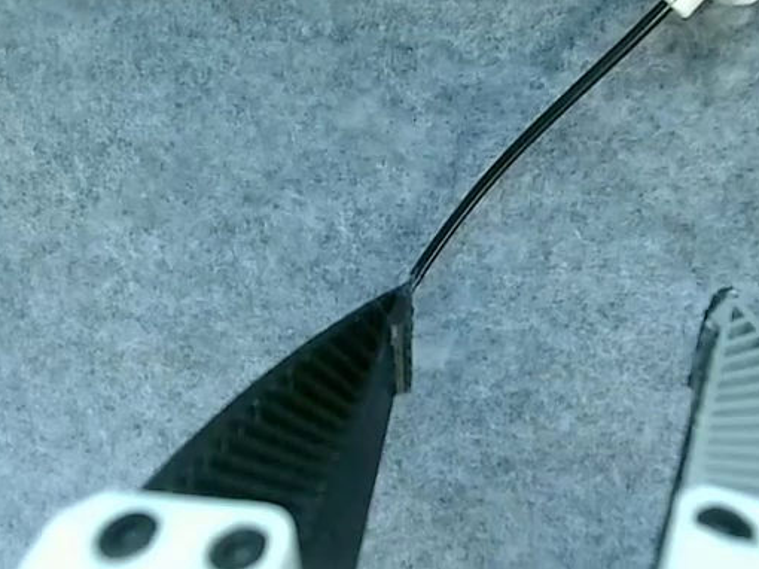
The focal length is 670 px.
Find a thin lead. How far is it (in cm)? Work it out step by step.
Pixel: (536, 133)
Edge pixels: (409, 275), (660, 1)
Size in the image = √((660 - 409)² + (275 - 1)²) = 372 px
Physical size ≈ 9.4 cm
Depth = focal length × physical size / size in the image = 670 × 9.4 / 372 = 16.9 cm
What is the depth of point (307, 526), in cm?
7.9
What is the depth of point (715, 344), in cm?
10.9
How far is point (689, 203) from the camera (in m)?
0.170
